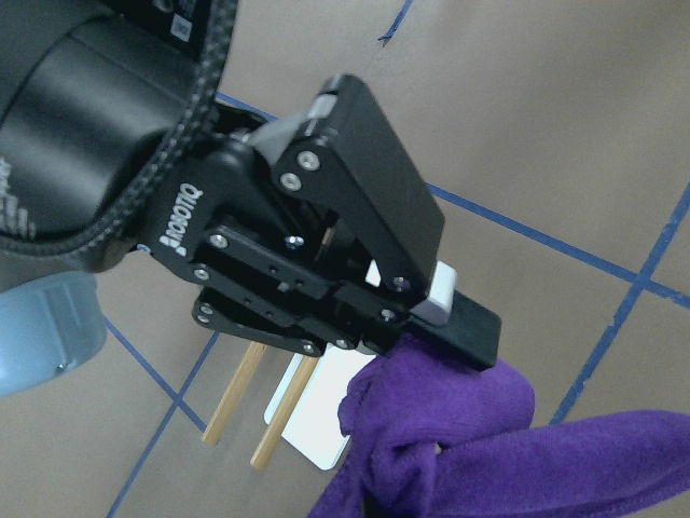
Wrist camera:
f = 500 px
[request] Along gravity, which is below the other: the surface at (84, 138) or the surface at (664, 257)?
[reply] surface at (664, 257)
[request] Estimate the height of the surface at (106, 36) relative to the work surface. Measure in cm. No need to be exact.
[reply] 44
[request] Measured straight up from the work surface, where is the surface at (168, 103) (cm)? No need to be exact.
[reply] 43
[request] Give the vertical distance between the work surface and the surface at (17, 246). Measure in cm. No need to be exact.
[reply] 43
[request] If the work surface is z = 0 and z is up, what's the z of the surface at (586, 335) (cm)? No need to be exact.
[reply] 0
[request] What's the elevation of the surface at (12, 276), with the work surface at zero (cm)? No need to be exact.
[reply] 40
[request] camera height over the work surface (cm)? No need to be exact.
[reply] 51
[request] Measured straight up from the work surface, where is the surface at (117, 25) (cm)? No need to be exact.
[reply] 44
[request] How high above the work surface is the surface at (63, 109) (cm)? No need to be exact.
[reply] 45
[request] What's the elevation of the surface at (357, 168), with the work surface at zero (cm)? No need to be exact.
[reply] 40
